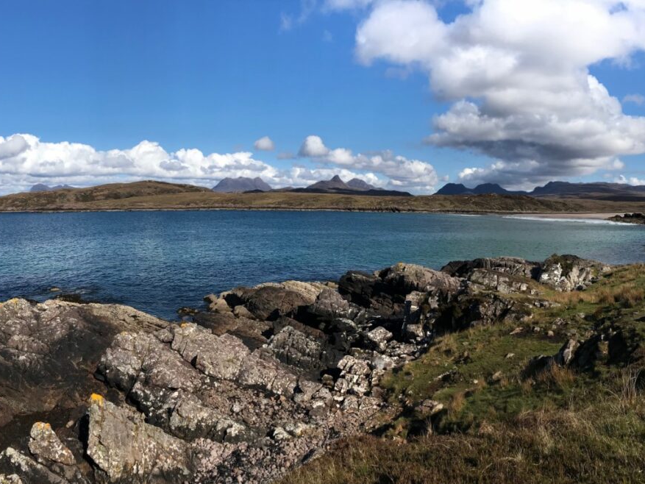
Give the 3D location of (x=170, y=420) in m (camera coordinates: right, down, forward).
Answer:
(-7.08, 8.40, 19.20)

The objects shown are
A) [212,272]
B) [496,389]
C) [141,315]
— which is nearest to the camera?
[496,389]

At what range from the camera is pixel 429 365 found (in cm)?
2386

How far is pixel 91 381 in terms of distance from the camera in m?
21.5

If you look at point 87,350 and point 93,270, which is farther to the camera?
point 93,270

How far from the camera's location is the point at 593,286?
37712 mm

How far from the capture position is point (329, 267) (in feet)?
231

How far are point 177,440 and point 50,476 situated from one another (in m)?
4.51

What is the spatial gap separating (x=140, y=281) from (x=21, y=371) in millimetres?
40568

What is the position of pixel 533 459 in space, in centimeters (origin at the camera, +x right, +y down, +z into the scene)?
(523, 539, 962)

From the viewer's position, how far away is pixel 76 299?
1896 inches

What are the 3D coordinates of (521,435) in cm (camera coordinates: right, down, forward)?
(555, 540, 1082)

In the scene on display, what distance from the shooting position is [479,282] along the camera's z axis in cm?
3712

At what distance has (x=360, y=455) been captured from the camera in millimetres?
12634

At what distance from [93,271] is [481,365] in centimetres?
6550

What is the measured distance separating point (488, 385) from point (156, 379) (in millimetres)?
16595

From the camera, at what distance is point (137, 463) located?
1641 cm

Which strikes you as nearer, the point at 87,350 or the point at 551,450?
the point at 551,450

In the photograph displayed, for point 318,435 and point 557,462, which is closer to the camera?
point 557,462

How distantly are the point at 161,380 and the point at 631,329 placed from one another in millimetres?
22000

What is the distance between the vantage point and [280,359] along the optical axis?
90.1ft

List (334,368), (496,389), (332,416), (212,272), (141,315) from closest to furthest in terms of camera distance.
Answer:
(496,389)
(332,416)
(334,368)
(141,315)
(212,272)

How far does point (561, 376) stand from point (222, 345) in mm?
18287
